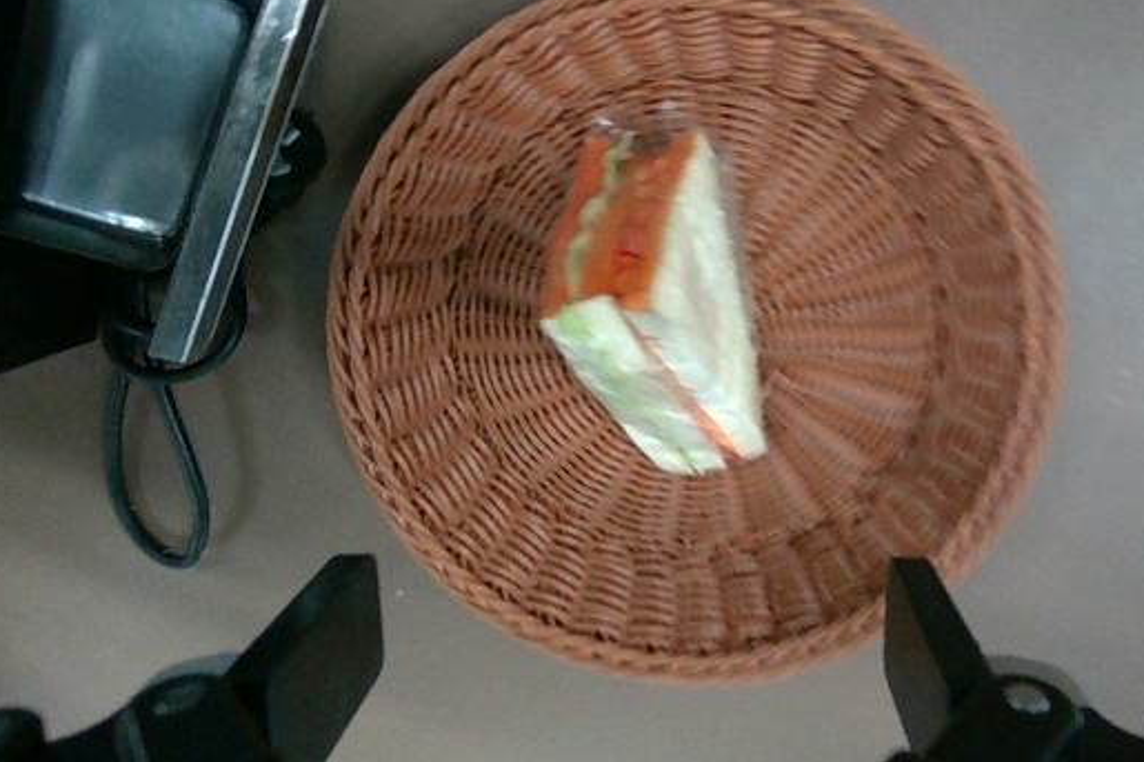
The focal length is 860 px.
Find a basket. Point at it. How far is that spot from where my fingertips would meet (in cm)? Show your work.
Where the fingertips would meet: at (639, 572), depth ≈ 16.3 cm
Basket: at (920, 307), depth ≈ 37.8 cm
Forward = object depth - fingertip depth = 37.8 - 16.3 = 21.5 cm
Right of the fingertips ≈ 10.7 cm
Down from the fingertips ≈ -4.7 cm
Straight-line distance = √(forward² + right² + down²) = √(21.5² + 10.7² + (-4.7)²) = 24.5 cm
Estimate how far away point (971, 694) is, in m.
0.110
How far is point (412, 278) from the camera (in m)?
0.360
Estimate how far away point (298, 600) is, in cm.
12.8
